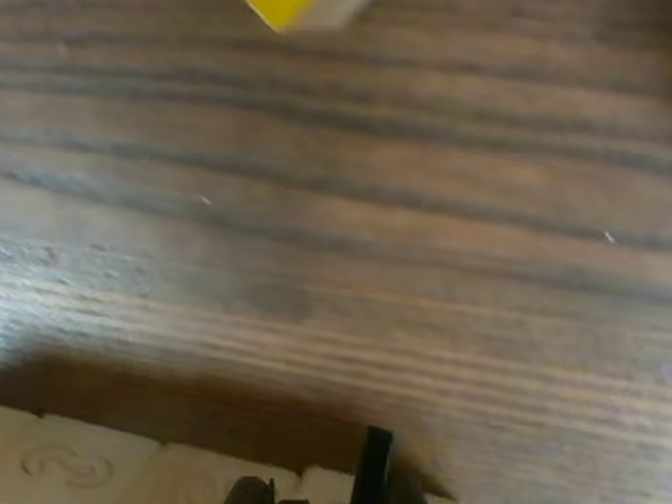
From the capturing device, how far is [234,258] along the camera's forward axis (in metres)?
0.13

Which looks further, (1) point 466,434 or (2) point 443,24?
(1) point 466,434

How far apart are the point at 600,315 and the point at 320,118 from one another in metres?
0.06

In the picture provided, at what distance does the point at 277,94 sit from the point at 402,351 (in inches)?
1.96

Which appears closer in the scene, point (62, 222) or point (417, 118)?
point (417, 118)

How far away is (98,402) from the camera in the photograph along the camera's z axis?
0.473 feet

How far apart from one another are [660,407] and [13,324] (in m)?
0.12

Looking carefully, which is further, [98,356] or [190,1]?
[98,356]

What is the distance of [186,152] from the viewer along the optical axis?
12.1 centimetres

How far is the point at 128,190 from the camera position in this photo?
0.13 metres

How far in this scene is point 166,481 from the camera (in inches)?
5.13

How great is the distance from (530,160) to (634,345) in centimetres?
3.5

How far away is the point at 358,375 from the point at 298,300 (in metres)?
0.02

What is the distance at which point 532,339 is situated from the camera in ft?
0.39

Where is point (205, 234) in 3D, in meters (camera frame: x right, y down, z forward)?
(-0.024, -0.003, 0.126)

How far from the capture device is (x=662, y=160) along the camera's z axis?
0.343 ft

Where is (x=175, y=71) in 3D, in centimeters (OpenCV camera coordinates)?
(-2.8, -3.1, 11.7)

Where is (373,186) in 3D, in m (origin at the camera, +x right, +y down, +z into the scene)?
(0.006, -0.011, 0.115)

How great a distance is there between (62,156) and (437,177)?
70 mm

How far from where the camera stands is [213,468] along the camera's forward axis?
0.445ft

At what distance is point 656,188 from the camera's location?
106mm
